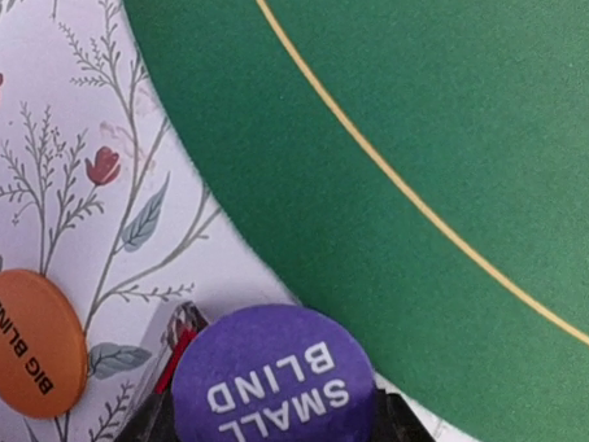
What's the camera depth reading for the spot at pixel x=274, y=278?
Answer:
Approx. 106 mm.
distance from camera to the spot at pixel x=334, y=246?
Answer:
Approx. 103 mm.
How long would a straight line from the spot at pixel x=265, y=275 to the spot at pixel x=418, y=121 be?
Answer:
Approx. 52 mm.
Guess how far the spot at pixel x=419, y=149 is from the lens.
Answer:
Approx. 100 mm.
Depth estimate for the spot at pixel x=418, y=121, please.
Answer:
Approx. 100 mm.
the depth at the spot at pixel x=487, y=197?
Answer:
Approx. 98 mm.
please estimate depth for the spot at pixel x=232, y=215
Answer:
Approx. 106 mm.
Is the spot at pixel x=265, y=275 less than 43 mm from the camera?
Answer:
Nope.
